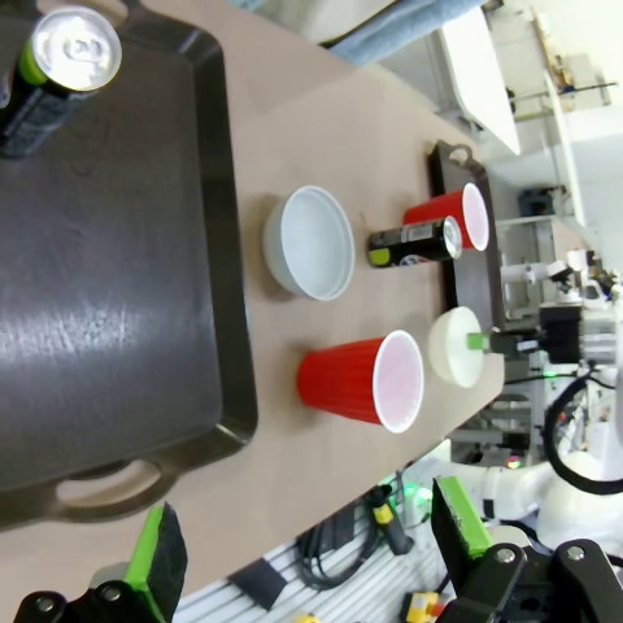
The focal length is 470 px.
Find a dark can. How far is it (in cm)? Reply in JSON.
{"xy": [434, 240], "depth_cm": 52.0}
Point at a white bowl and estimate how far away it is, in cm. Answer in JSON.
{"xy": [306, 239], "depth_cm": 49.3}
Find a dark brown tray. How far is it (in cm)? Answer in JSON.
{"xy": [68, 325], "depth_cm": 31.5}
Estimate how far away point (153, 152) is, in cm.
37.5
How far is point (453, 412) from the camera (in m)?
0.808
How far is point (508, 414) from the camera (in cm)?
250.2
